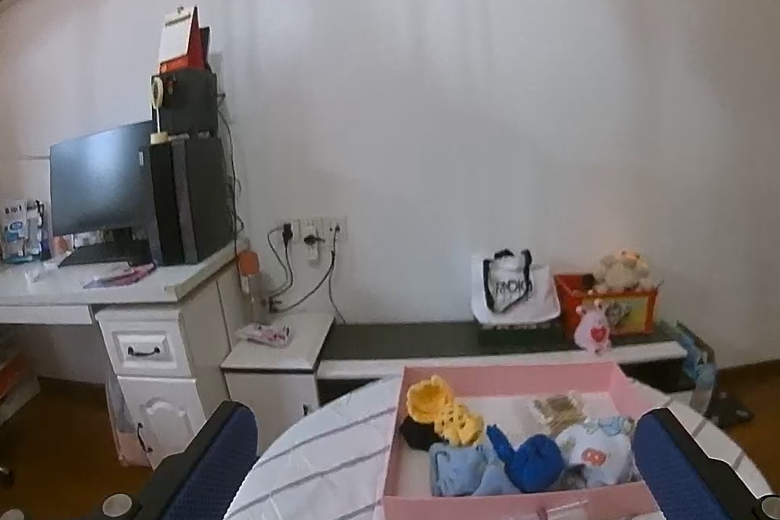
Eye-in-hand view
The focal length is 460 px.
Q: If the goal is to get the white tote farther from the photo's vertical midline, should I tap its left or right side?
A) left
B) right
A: A
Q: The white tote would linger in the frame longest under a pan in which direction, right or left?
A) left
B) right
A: B
